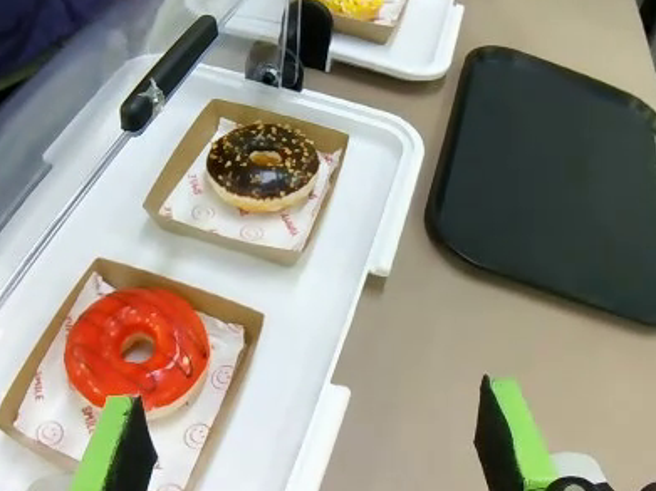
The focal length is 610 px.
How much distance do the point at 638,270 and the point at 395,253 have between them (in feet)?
0.802

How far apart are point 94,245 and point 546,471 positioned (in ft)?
1.389

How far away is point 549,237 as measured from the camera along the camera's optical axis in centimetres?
53.0

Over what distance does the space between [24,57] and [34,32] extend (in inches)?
1.24

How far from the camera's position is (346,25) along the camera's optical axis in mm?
665

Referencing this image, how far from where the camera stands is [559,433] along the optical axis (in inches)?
16.24

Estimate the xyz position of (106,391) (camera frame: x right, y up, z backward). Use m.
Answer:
(-0.136, -0.093, -0.355)

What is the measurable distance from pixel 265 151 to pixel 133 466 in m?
0.406

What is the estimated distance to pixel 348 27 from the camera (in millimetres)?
667

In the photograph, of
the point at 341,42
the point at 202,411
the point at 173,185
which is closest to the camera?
the point at 202,411

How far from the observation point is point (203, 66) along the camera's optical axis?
0.586m

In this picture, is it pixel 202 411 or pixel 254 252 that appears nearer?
pixel 202 411

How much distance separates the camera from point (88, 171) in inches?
10.23

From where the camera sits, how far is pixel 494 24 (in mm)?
752

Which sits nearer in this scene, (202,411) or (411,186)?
(202,411)

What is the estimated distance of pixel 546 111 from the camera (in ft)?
2.122

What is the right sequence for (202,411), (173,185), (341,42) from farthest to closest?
(341,42) → (173,185) → (202,411)

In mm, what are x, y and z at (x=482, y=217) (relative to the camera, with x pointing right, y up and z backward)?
(138, 25, -533)

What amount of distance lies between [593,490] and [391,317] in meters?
0.365

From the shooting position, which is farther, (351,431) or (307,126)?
(307,126)

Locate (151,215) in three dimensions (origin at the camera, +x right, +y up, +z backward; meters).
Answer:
(-0.136, 0.023, -0.458)

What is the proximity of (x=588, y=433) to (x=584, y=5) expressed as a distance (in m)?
0.693

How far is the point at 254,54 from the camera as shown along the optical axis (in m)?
0.592
